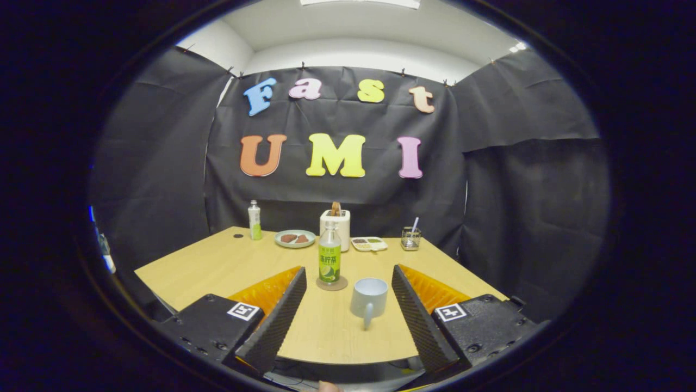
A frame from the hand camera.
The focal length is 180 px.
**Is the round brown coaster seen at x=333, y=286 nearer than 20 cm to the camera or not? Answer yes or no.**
no

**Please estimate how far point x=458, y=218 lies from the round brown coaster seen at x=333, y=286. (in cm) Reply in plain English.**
It's about 102.2 cm.

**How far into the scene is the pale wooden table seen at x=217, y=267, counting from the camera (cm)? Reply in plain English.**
It's about 39.0 cm away.

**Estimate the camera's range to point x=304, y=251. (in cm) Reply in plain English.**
67.7 cm, roughly.

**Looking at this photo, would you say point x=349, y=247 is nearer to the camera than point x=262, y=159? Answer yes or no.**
yes

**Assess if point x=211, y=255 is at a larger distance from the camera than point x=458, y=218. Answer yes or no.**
no

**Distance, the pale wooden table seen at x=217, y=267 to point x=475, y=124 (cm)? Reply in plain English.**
About 160.0 cm.

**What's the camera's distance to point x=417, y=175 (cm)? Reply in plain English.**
Estimated at 104.8 cm.

